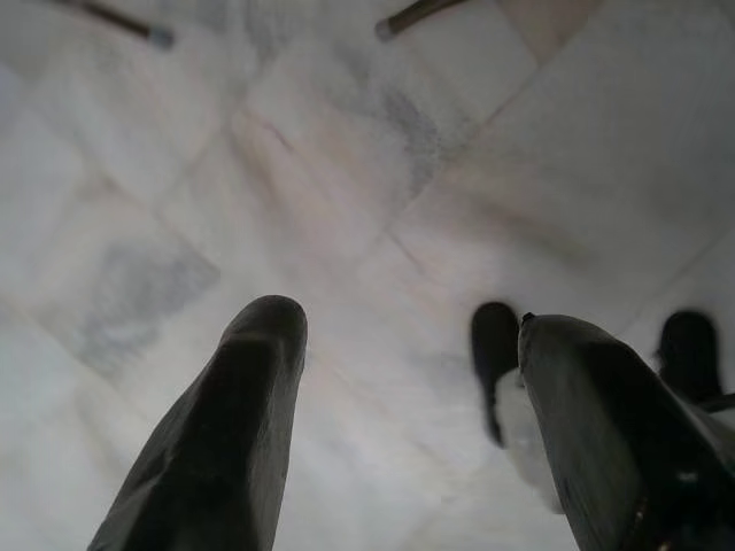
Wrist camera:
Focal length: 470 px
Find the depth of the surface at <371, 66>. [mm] Approx. 653 mm.
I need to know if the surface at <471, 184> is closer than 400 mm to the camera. No.
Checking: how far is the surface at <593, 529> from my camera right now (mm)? Approx. 70 mm.
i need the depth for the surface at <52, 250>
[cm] Approx. 73.7 cm.
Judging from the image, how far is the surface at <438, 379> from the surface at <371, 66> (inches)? Approx. 17.6 in.
